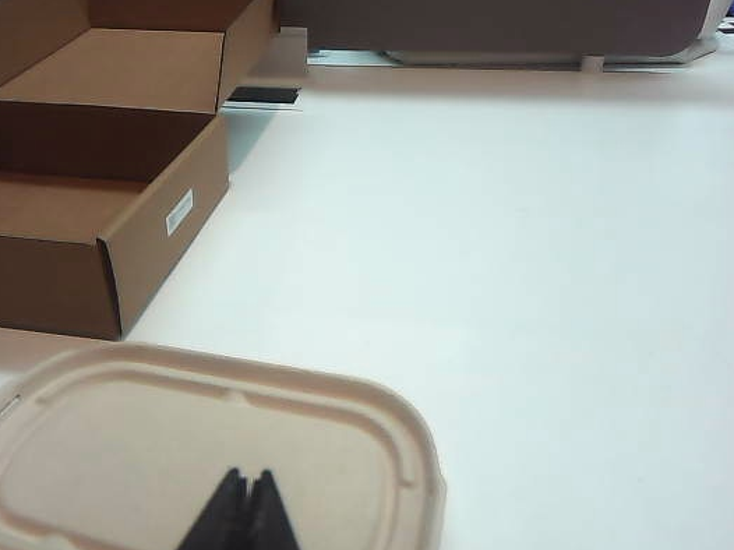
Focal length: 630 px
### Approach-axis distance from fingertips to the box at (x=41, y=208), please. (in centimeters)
35.1 cm

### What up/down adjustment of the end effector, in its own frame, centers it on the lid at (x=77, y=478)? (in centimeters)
Down by 14.2 cm

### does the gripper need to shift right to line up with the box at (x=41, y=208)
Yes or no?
No

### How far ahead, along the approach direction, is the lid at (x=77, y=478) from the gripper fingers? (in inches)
4.5 in

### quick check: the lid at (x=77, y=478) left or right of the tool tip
Left

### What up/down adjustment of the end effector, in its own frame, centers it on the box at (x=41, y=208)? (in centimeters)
Down by 13.9 cm

